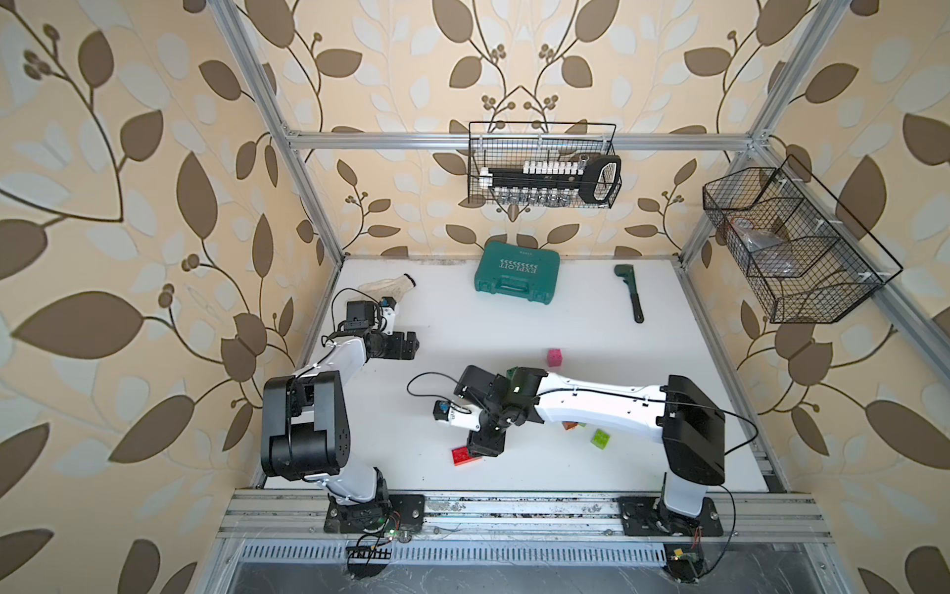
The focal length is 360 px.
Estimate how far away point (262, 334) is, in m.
0.89
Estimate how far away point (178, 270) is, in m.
0.65
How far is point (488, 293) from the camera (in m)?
1.13
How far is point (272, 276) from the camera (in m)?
0.91
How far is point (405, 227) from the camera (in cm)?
117.1
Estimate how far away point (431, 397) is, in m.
0.68
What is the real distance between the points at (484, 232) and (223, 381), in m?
0.79
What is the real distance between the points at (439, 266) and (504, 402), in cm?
72.0
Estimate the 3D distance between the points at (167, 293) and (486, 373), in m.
0.56
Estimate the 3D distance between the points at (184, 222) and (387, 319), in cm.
41.8
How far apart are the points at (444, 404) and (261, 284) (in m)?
0.55
